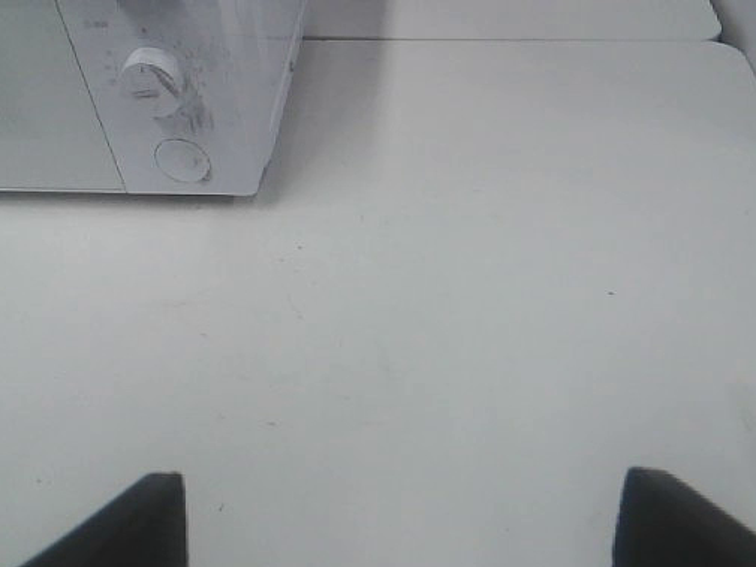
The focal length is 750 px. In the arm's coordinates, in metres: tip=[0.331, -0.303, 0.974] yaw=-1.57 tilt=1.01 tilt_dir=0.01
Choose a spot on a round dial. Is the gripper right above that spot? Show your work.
Round dial: at (153, 78)
Going straight down, the gripper lands: below the picture
Offset right in the picture: about -0.139 m
Offset up in the picture: about 0.333 m
Picture right, in the arm's axes = (cos(yaw), sin(yaw)) = (cos(-1.57), sin(-1.57)) = (0.001, -1.000)
Picture up, in the arm's axes = (-sin(yaw), cos(yaw)) = (1.000, 0.001)
Move = offset right * picture right + offset up * picture up = -0.139 * (0.001, -1.000) + 0.333 * (1.000, 0.001) = (0.333, 0.139) m
Target = tip + move = (0.331, -0.303) + (0.333, 0.139) = (0.664, -0.164) m
Length of the move = sqrt(0.333^2 + 0.139^2) = 0.361 m
Lined up (within 0.02 m)? 0.361 >= 0.02, so no
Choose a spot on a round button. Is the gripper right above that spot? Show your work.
Round button: at (183, 160)
Going straight down, the gripper lands: below the picture
Offset right in the picture: about -0.141 m
Offset up in the picture: about 0.345 m
Picture right, in the arm's axes = (cos(yaw), sin(yaw)) = (cos(-1.57), sin(-1.57)) = (0.001, -1.000)
Picture up, in the arm's axes = (-sin(yaw), cos(yaw)) = (1.000, 0.001)
Move = offset right * picture right + offset up * picture up = -0.141 * (0.001, -1.000) + 0.345 * (1.000, 0.001) = (0.345, 0.141) m
Target = tip + move = (0.331, -0.303) + (0.345, 0.141) = (0.676, -0.162) m
Length of the move = sqrt(0.345^2 + 0.141^2) = 0.373 m
Lined up (within 0.02 m)? 0.373 >= 0.02, so no
